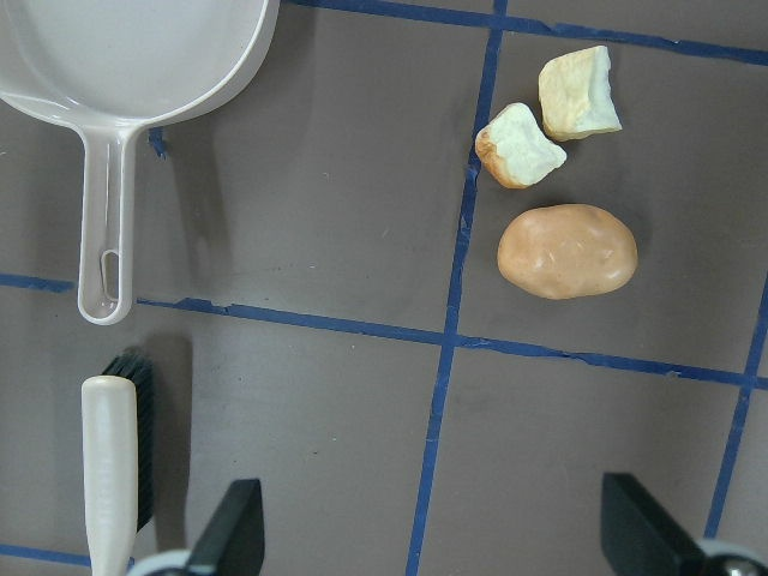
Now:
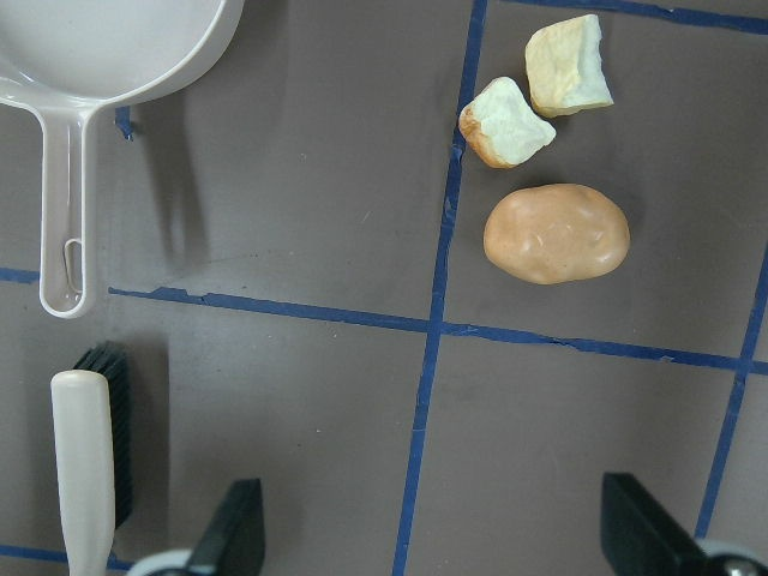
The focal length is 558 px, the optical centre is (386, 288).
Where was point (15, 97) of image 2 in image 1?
[60, 117]
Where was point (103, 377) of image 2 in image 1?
[132, 383]
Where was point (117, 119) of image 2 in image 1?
[150, 138]
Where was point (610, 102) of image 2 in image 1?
[618, 128]
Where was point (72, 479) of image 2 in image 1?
[98, 481]
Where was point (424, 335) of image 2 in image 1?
[438, 347]
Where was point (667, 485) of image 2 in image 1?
[674, 497]
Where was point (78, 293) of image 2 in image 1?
[113, 301]
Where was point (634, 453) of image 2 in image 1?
[641, 465]
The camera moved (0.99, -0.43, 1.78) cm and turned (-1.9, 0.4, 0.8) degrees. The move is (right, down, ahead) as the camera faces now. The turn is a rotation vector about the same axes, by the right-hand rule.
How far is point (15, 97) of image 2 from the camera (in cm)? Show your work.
In image 1: (60, 117)
Lens distortion: small
Corrected for the turn = (60, 117) rotated by (1.9, -0.4, -0.8) degrees = (49, 100)
Parallax in x = 49 - 15 = 34 px
Pixels from centre = 49 - 386 = -337 px
Depth = (focal length * move right - pixels from centre * move ahead) / parallax = (558 * 0.99 - (-337) * 1.78) / 34 = (552.42 - (-599.86)) / 34 = 1152.28 / 34 = 33.9 cm
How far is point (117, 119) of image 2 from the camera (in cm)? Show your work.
In image 1: (150, 138)
Lens distortion: small
Corrected for the turn = (150, 138) rotated by (1.9, -0.4, -0.8) degrees = (141, 121)
Parallax in x = 141 - 117 = 24 px
Pixels from centre = 141 - 386 = -245 px
Depth = (focal length * move right - pixels from centre * move ahead) / parallax = (558 * 0.99 - (-245) * 1.78) / 24 = (552.42 - (-436.1)) / 24 = 988.52 / 24 = 41.2 cm
